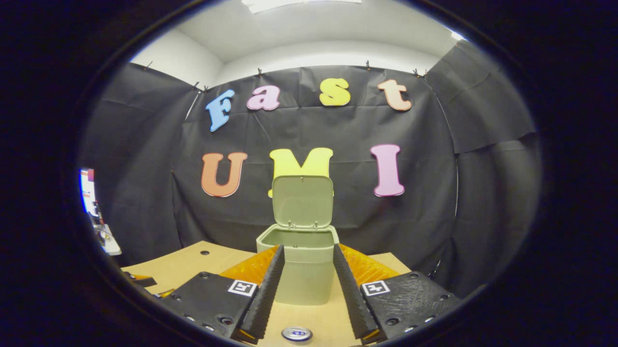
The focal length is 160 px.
From the viewpoint of this photo, the lid seen at (302,201) is 49.3 cm away.
From the viewpoint of this photo, the garbage bin seen at (301,277) is 30.9 cm away.
From the viewpoint of this photo, point (261,275) is 8.2 cm away.
